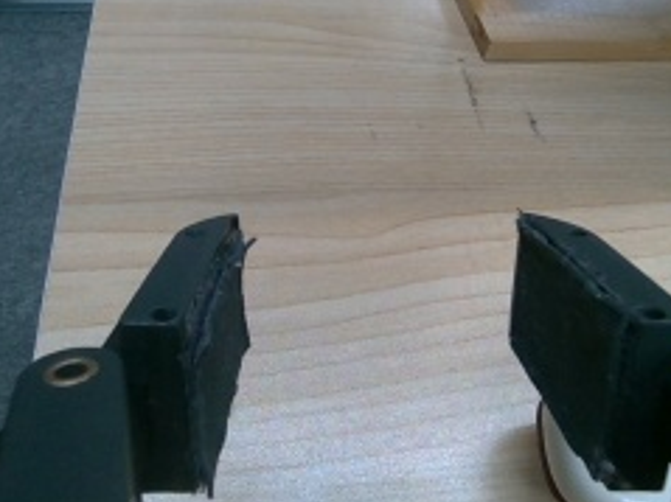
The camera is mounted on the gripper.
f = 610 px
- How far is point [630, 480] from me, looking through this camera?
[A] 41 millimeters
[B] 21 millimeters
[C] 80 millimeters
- [C]
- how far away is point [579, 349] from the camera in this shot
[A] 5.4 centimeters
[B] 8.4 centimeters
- [B]
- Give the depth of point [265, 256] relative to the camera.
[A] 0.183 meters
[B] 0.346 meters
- [A]
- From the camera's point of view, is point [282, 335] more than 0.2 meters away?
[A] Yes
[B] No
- [B]
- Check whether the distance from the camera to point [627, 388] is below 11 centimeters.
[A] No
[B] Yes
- [B]
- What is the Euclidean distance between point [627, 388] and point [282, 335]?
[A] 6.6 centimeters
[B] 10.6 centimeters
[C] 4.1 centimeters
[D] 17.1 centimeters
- [B]
